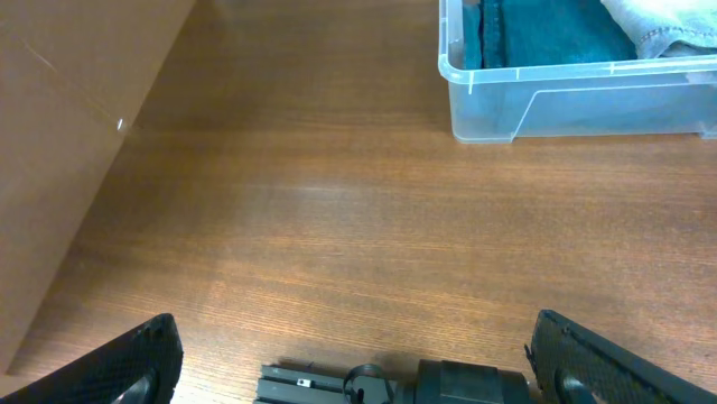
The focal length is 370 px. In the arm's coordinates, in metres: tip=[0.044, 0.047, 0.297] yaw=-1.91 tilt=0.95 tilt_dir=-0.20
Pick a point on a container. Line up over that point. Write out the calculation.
Container: pixel (560, 107)
Spot straight below the gripper: (415, 376)
Offset right in the image ≈ 0.168 m
Offset up in the image ≈ 0.247 m
Image right, in the arm's axes = (cos(yaw), sin(yaw)) = (cos(-1.91), sin(-1.91)) = (-0.333, -0.943)
Image up, in the arm's axes = (-sin(yaw), cos(yaw)) = (0.943, -0.333)
Move = offset right × image right + offset up × image up = 0.168 × (-0.333, -0.943) + 0.247 × (0.943, -0.333) = (0.177, -0.241) m
Goal = tip + move = (0.044, 0.047) + (0.177, -0.241) = (0.221, -0.194) m
Length of the move = √(0.177² + (-0.241)²) = 0.299 m
Lined up to begin with (within 0.02 m)? 0.299 ≥ 0.02, so no
